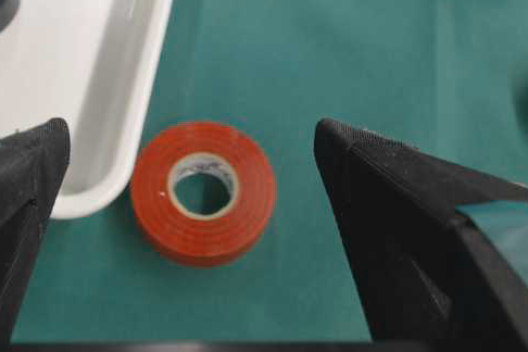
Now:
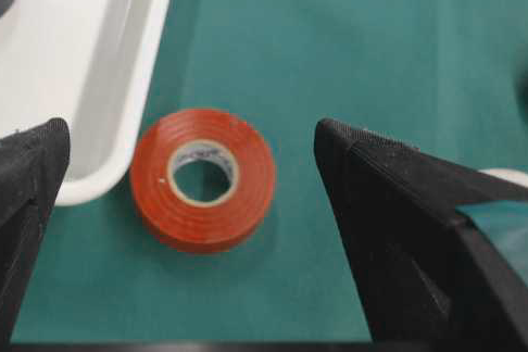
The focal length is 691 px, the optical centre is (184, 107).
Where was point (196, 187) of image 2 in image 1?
[196, 200]
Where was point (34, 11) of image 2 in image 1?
[35, 25]
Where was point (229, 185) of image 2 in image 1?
[229, 198]
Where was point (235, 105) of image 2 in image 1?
[235, 119]
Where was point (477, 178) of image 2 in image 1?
on the gripper
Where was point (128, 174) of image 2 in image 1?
[129, 188]
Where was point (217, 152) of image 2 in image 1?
[217, 165]
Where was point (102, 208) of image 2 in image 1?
[102, 224]
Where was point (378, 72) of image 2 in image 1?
[378, 85]
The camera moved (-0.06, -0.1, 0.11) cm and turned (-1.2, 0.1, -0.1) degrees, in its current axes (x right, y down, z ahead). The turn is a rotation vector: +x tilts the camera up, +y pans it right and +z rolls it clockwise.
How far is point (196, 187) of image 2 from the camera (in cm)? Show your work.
Same point in image 1: (196, 200)
Lens distortion: small
Without the rotation = (196, 200) rotated by (1.2, -0.1, 0.1) degrees = (195, 185)
Shift in y = 185 - 187 = -2 px, too small to triangulate
Depth by eye ~ 36.6 cm
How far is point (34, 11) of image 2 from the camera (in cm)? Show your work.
Same point in image 1: (35, 25)
Lens distortion: small
Without the rotation = (35, 25) rotated by (1.2, -0.1, 0.1) degrees = (33, 10)
Shift in x = 33 - 34 = -1 px, too small to triangulate
Depth by eye ~ 41.7 cm
